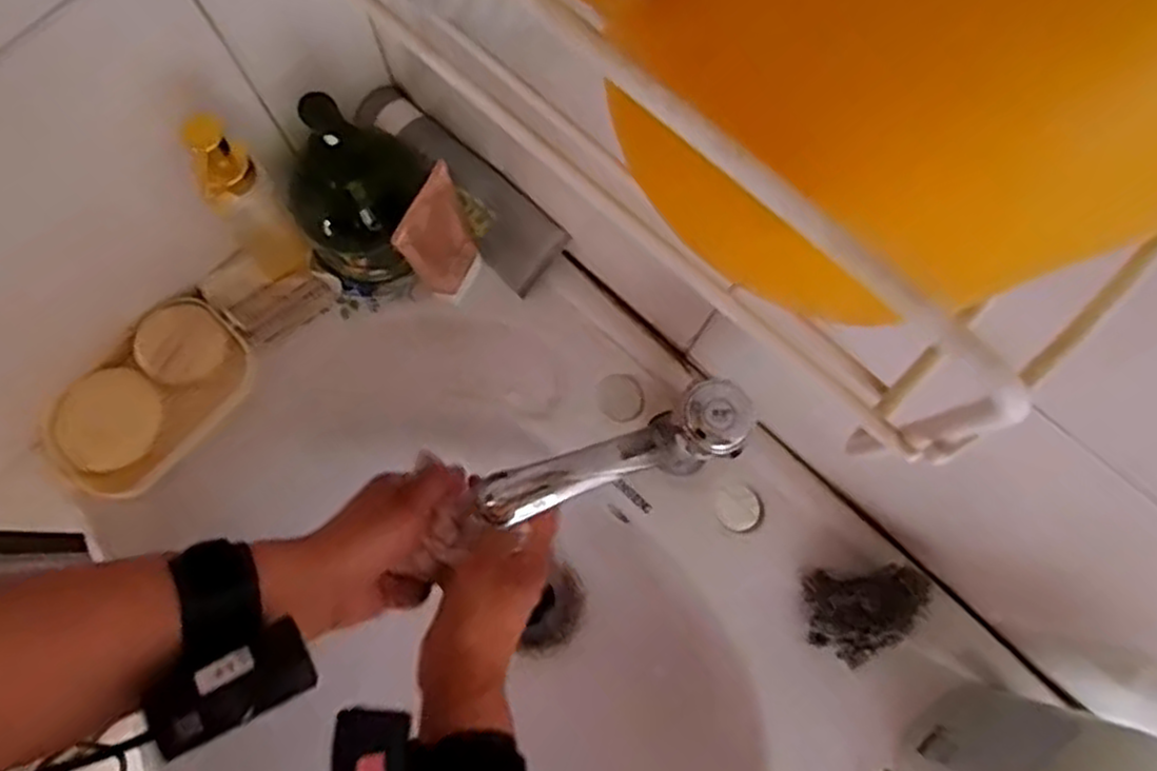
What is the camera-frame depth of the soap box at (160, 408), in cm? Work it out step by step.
Edge pixels: (63, 479), (232, 319)
True size across the view ≈ 15.2 cm
Apparent size = √((232 − 63)² + (479 − 319)²) = 233 px
Focal length ≈ 780 px
Distance from the camera = focal length × true size ÷ apparent size = 780 × 15.2 ÷ 233 = 50.9 cm
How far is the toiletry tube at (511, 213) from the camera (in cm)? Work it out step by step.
Edge pixels: (363, 98), (548, 269)
True size across the view ≈ 17.8 cm
Apparent size = √((548 − 363)² + (269 − 98)²) = 252 px
Distance from the camera = focal length × true size ÷ apparent size = 780 × 17.8 ÷ 252 = 55.1 cm
